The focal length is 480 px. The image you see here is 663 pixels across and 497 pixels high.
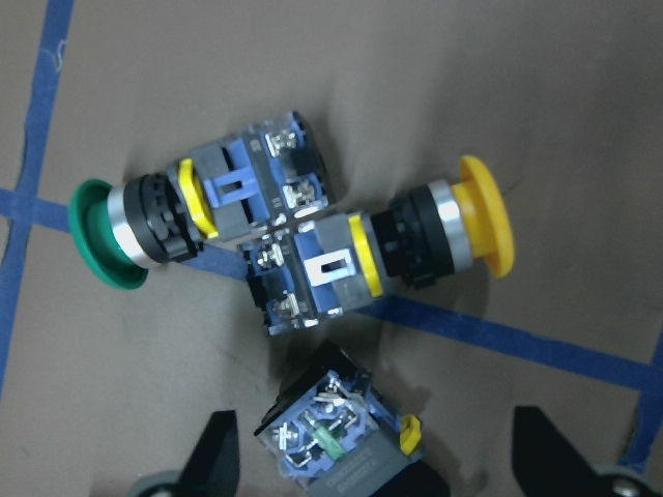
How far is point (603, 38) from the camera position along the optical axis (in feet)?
0.520

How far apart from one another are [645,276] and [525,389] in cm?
5.7

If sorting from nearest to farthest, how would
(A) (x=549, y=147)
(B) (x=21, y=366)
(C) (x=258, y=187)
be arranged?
1. (C) (x=258, y=187)
2. (A) (x=549, y=147)
3. (B) (x=21, y=366)

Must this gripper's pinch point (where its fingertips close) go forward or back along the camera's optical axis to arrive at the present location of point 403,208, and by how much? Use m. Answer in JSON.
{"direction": "back", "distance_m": 0.018}

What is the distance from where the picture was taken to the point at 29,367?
187 mm

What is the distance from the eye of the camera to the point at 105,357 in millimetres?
184

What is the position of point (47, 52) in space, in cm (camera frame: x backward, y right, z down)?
(-17.3, -10.4, -7.2)

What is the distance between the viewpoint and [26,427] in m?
0.190

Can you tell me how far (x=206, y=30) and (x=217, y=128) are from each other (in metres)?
0.034

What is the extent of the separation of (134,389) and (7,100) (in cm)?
11.7

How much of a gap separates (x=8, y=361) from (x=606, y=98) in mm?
240

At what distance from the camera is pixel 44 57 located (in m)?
0.173

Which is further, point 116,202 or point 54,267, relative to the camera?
point 54,267

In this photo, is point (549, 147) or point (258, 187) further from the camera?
point (549, 147)

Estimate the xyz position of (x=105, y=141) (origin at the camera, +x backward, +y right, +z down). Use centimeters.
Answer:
(-17.5, -8.3, -4.0)

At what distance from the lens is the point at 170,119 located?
6.78 inches

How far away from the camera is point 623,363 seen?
0.169 metres

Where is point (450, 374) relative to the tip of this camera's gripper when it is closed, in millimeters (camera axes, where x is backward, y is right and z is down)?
(-15, 30, -12)

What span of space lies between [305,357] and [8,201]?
0.414 feet

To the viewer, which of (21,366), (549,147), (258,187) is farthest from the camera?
(21,366)

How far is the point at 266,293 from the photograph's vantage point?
0.141 meters

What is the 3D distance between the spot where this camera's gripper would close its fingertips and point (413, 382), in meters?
0.025

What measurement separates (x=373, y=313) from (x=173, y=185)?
82 mm

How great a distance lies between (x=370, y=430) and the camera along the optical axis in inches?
5.92

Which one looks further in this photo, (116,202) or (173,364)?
(173,364)

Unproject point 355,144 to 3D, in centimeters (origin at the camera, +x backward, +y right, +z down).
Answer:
(-16.8, 0.8, -3.7)

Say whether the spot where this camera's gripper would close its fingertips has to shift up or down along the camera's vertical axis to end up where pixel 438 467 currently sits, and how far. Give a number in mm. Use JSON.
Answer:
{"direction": "down", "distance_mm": 24}
